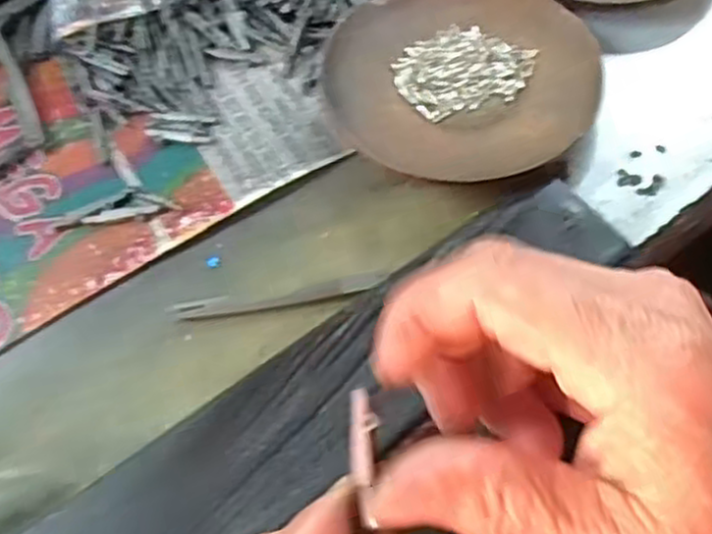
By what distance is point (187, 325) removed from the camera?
0.300m

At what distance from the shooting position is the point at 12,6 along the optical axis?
1.285 ft

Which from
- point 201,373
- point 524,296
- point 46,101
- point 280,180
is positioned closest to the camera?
point 524,296

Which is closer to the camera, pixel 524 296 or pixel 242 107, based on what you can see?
pixel 524 296

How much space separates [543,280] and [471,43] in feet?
0.647

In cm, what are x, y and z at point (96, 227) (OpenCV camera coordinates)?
(-10.1, -1.7, 32.6)

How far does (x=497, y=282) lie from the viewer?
158mm

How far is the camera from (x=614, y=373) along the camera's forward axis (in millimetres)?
149

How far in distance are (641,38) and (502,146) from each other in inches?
3.74

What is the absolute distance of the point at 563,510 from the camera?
0.162 m

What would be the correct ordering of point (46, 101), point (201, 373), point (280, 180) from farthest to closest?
1. point (46, 101)
2. point (280, 180)
3. point (201, 373)

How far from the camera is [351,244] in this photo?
0.302 m

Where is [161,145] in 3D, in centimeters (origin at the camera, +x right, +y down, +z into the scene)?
(-8.0, -5.3, 34.0)

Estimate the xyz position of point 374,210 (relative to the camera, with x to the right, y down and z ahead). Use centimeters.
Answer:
(0.9, -2.3, 30.9)

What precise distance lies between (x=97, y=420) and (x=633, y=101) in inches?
9.57

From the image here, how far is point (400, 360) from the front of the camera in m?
0.180

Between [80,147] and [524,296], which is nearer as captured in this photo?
[524,296]

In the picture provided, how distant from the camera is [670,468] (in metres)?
0.150

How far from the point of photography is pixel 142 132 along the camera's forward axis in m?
0.345

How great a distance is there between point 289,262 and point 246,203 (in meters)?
0.032

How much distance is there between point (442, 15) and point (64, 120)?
0.173 m

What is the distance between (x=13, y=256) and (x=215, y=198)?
82 mm
